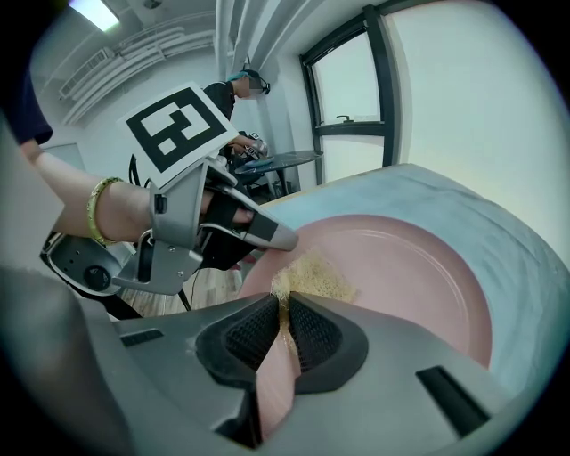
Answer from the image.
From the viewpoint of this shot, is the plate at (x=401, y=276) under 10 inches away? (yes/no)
yes
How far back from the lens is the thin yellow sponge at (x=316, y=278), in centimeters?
13.2 centimeters
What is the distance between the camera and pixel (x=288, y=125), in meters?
1.249 meters
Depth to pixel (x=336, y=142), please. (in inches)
45.4 inches
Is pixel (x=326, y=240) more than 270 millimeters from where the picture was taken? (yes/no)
no
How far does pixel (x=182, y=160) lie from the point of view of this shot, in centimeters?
6.0 centimeters
